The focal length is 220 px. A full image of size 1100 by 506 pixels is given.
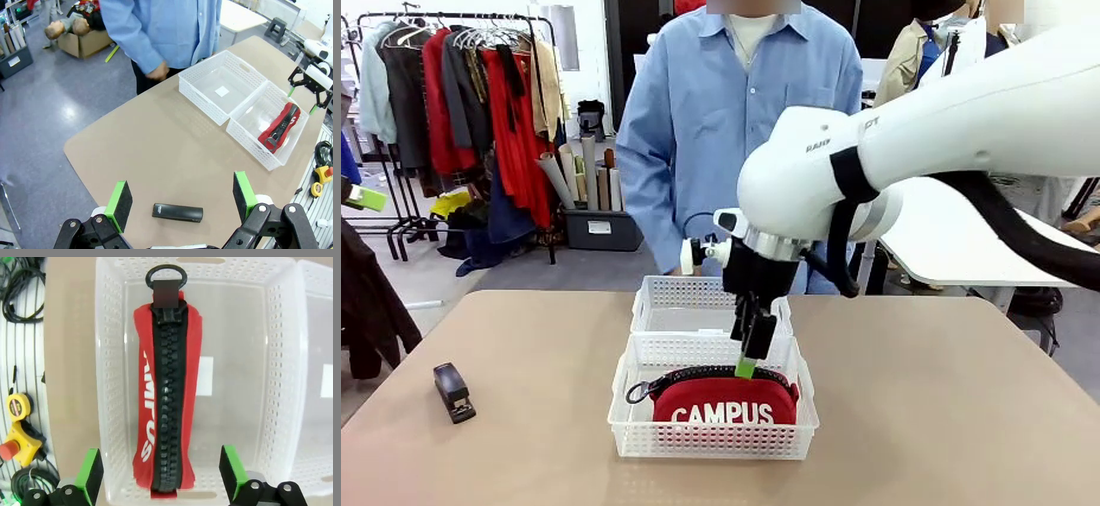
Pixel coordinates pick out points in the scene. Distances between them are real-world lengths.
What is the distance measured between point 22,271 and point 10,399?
0.948 ft

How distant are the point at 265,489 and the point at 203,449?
196 millimetres

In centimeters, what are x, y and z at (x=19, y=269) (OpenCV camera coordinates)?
(-32.9, -26.0, 37.7)

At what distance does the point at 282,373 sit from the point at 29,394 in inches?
19.55

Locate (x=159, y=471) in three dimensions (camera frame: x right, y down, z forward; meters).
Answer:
(-0.006, 0.084, 0.195)

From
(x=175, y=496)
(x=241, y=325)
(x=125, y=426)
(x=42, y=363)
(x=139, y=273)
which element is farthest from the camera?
(x=42, y=363)

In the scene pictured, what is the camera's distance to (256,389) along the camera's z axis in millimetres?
281

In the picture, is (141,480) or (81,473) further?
(141,480)

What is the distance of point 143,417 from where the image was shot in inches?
8.43

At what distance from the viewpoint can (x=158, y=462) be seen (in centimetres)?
19.4

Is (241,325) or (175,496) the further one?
(241,325)

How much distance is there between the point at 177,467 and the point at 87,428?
0.536ft

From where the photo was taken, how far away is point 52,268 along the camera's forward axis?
27.1 centimetres

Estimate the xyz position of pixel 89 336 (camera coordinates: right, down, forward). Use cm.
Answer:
(-10.3, -6.1, 28.2)

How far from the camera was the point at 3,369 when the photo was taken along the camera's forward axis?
43.4cm

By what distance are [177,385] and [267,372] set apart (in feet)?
0.511

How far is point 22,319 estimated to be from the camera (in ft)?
1.335

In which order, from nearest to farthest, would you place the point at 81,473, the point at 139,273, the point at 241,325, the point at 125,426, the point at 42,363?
the point at 81,473, the point at 139,273, the point at 241,325, the point at 125,426, the point at 42,363

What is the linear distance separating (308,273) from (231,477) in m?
0.245

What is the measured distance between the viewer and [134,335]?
0.916ft

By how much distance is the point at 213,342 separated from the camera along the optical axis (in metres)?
0.275

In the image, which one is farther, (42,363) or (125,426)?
(42,363)

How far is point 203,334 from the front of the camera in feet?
0.900
